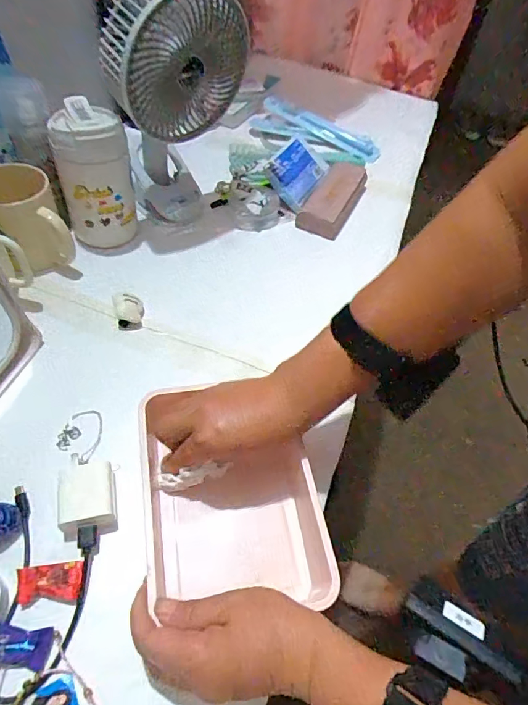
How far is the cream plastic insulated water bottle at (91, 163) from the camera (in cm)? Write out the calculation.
Opposite edges: (77, 96), (115, 248)
Real span ≈ 19.7 cm
Span in pixels = √((115 - 77)² + (248 - 96)²) = 157 px
Focal length ≈ 440 px
Distance from the camera = focal length · real span / span in pixels = 440 · 19.7 / 157 = 55.2 cm
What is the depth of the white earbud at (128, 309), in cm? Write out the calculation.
Opposite edges: (128, 293), (128, 330)
Real span ≈ 4.3 cm
Span in pixels = 330 - 293 = 37 px
Distance from the camera = focal length · real span / span in pixels = 440 · 4.3 / 37 = 51.1 cm
